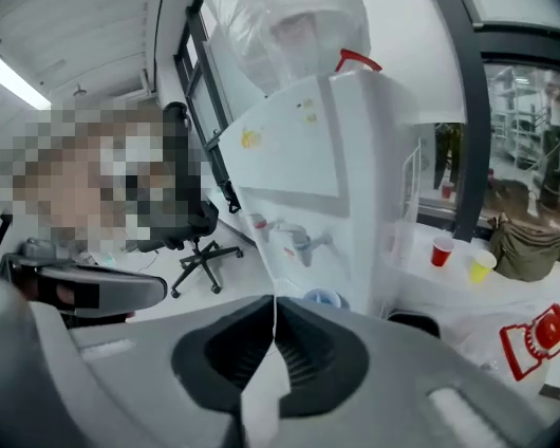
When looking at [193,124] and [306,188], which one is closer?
[306,188]

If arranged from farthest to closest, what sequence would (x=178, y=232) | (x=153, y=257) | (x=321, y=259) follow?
(x=153, y=257) → (x=178, y=232) → (x=321, y=259)

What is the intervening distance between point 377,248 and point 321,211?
0.306ft

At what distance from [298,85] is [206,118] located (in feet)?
7.286

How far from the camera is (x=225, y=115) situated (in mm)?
1314

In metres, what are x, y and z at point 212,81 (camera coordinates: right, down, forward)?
(-0.631, -1.371, 1.143)

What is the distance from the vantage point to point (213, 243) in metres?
1.535

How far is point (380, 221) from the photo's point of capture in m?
0.127

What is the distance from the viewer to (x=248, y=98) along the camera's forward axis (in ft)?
3.377

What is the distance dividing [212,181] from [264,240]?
7.610 ft

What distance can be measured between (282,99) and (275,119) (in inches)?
0.91

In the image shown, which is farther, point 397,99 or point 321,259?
point 321,259

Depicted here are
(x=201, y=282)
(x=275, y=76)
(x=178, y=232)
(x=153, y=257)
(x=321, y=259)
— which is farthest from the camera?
(x=153, y=257)

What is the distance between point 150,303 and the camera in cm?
11.1

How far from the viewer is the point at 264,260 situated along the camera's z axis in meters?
0.425

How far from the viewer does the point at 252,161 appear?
21.9 cm

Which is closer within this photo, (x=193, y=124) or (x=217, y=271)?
(x=217, y=271)

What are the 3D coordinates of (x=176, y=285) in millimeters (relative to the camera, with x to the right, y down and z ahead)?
(-819, 503, 1092)

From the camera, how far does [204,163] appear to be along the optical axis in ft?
7.019

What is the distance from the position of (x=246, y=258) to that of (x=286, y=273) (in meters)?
0.966

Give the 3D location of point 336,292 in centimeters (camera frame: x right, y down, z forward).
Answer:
(10.6, 12.7, 27.9)

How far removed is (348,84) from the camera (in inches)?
3.28

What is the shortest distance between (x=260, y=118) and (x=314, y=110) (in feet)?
0.250
